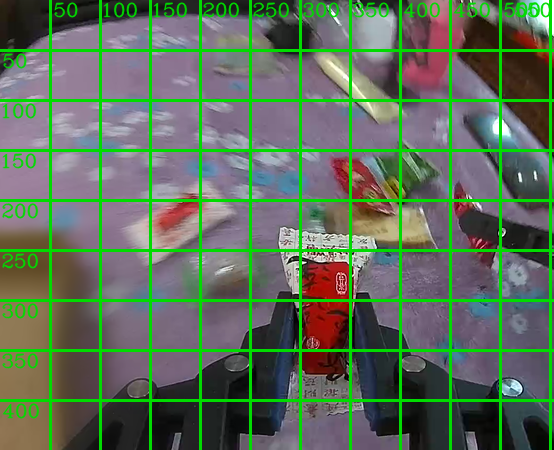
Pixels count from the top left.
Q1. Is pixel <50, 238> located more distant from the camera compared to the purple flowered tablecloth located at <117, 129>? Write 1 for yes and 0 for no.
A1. 0

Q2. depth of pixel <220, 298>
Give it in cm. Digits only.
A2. 19.9

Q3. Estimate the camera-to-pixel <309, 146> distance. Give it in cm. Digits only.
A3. 29.6

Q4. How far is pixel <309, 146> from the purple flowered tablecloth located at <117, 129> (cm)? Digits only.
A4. 19.3

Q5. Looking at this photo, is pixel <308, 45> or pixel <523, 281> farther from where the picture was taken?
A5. pixel <308, 45>

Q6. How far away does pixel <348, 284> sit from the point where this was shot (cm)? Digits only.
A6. 11.1

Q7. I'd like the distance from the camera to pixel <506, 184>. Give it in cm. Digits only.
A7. 29.8

